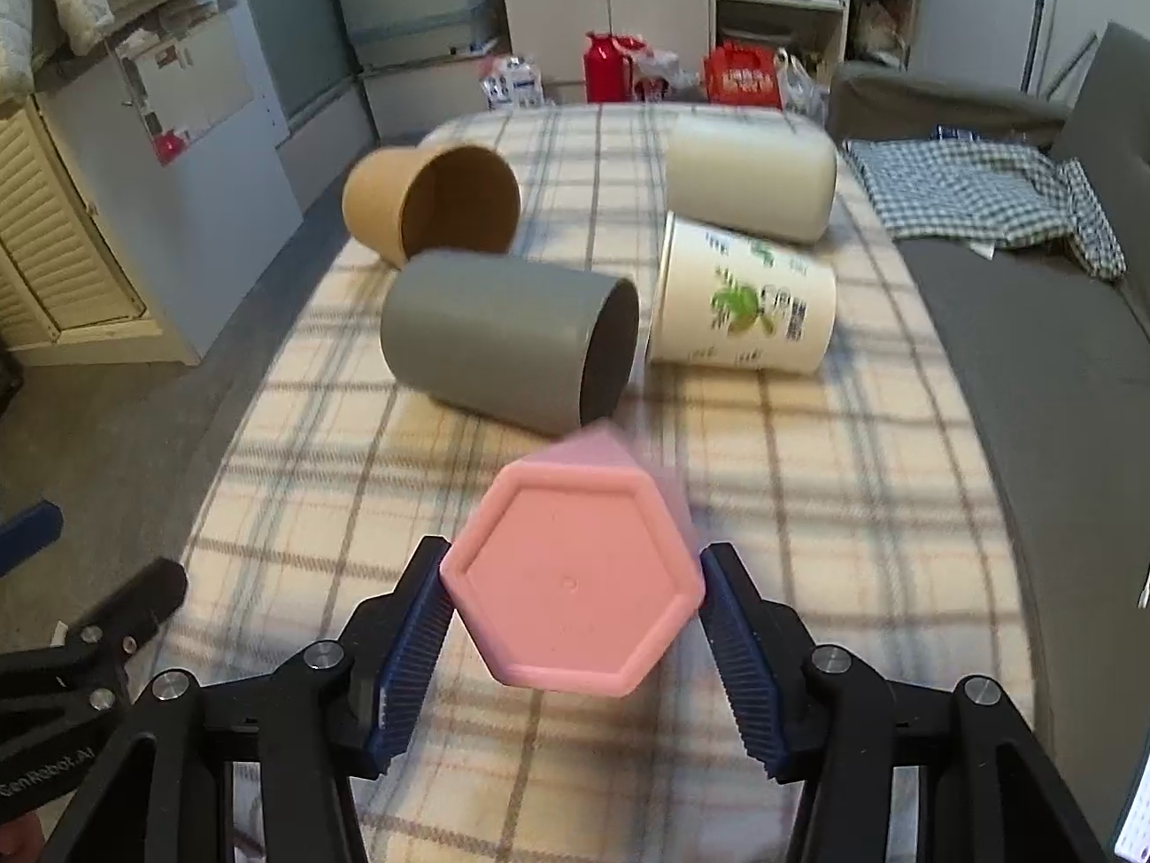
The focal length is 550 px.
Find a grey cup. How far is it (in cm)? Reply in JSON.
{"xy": [512, 340], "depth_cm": 20.1}
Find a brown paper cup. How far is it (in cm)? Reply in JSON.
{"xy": [462, 208], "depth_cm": 32.6}
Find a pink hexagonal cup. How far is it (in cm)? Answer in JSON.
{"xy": [570, 576], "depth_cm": 10.0}
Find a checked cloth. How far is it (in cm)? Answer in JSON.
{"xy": [851, 488], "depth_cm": 21.6}
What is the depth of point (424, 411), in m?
0.264
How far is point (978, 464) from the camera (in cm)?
21.2
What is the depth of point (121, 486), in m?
0.890
